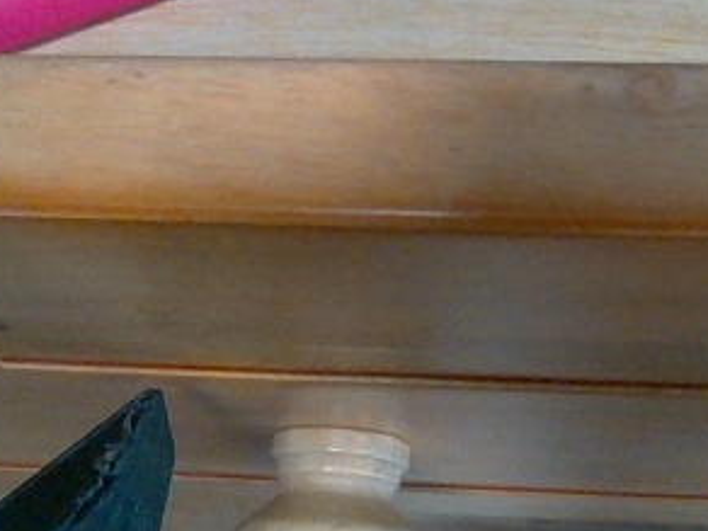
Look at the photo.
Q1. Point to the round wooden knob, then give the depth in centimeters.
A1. 328,510, 10.8 cm

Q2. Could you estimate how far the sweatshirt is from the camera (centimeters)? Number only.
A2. No sweatshirt visible.

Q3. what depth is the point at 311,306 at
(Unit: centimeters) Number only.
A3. 8.8

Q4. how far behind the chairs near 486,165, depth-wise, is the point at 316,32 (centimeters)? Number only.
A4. Not found.

